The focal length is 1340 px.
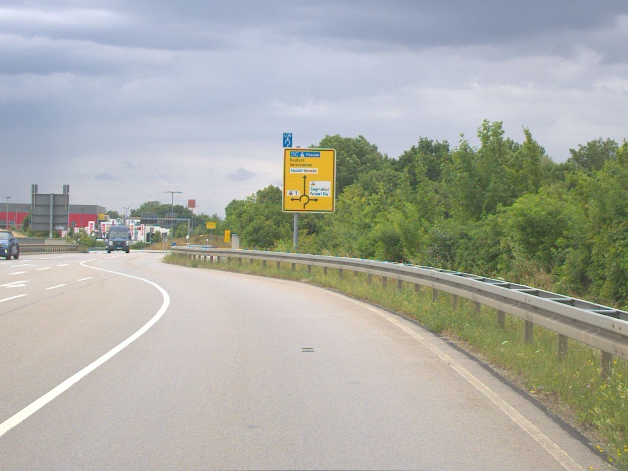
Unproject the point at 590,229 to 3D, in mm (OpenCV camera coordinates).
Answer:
(5752, -134, 28016)

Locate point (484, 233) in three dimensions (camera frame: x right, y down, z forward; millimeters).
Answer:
(4727, -43, 37348)

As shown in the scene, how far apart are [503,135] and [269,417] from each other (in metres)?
31.1

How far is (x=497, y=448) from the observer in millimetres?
9178

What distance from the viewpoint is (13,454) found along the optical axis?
8884mm

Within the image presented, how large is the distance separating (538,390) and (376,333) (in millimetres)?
6672

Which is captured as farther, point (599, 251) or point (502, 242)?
point (502, 242)

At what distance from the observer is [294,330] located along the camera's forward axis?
19406mm

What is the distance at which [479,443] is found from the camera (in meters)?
9.38

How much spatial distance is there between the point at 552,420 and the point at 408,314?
12005mm

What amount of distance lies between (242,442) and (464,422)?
6.28ft

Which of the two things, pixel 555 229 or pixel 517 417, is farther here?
pixel 555 229

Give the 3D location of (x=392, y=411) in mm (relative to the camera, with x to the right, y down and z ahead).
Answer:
(639, 1430, 10983)

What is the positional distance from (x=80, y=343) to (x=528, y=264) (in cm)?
1790

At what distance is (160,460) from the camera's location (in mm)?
8719

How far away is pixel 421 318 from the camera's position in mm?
21849

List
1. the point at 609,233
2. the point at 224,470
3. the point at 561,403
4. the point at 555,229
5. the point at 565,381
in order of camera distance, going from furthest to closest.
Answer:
1. the point at 555,229
2. the point at 609,233
3. the point at 565,381
4. the point at 561,403
5. the point at 224,470

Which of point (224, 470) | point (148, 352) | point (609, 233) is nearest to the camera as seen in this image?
point (224, 470)

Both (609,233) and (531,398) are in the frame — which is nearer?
(531,398)

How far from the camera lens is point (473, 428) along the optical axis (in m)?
10.1

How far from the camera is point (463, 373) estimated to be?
1375 cm

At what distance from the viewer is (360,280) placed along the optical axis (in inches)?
1281

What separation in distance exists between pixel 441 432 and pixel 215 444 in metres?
1.75
